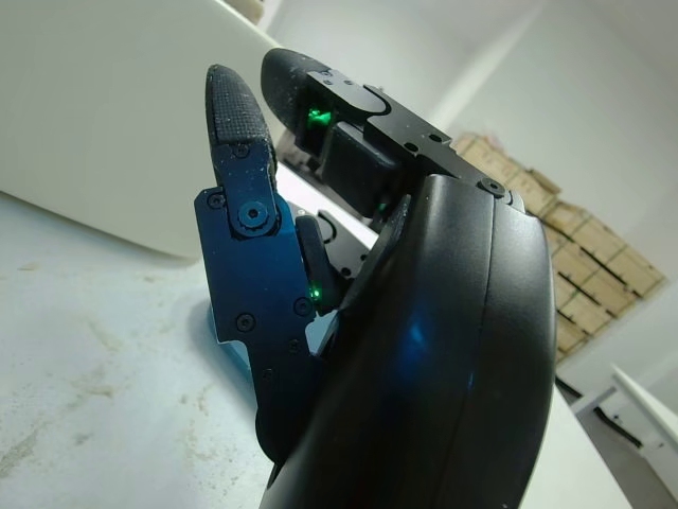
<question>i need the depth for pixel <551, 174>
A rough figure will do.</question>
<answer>2.91m or so.</answer>
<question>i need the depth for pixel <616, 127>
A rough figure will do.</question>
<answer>2.75m or so.</answer>
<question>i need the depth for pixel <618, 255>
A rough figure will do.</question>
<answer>2.82m or so.</answer>
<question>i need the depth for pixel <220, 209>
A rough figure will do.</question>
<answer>0.07m or so.</answer>
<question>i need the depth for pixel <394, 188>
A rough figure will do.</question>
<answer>0.09m or so.</answer>
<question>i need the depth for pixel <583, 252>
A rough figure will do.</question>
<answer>2.89m or so.</answer>
